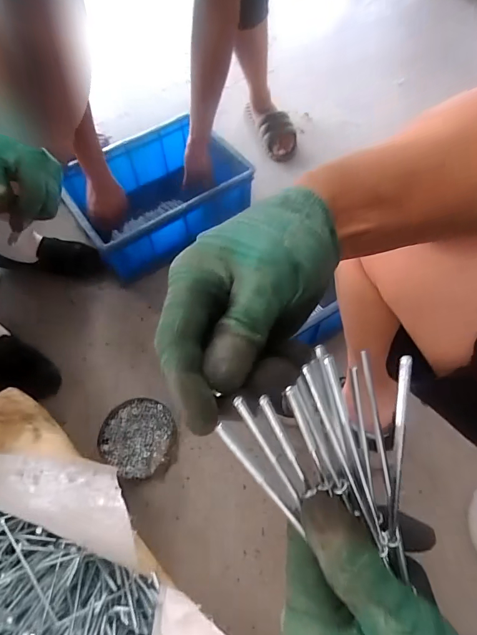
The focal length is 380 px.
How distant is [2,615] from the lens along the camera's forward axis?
505mm

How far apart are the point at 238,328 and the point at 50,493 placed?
20.29 inches

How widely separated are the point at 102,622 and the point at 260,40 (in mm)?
1239

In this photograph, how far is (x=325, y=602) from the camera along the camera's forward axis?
0.583 ft

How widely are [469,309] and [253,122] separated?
127.7 cm

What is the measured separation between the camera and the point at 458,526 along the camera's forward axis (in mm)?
676

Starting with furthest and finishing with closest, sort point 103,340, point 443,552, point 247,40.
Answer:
1. point 247,40
2. point 103,340
3. point 443,552

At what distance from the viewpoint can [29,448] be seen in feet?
2.00

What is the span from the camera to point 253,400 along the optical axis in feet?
0.64

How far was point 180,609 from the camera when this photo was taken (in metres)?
0.49

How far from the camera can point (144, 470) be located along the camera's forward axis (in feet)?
2.25

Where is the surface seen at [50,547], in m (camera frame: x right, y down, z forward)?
(-0.256, 0.314, 0.521)

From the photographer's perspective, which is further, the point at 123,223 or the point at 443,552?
the point at 123,223

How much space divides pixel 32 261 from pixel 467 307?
0.89 m

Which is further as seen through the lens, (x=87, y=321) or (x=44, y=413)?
(x=87, y=321)

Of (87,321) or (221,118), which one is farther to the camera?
(221,118)

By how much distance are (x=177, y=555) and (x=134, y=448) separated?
192mm

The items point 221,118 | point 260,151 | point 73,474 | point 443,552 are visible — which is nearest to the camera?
point 73,474

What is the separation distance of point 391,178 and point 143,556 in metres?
0.57

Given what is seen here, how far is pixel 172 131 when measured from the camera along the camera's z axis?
3.307ft

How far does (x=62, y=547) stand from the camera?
1.766ft

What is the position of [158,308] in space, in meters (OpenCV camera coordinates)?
(-0.184, -0.021, 0.885)

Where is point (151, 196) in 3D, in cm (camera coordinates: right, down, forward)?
(-23.8, -33.0, 104.8)
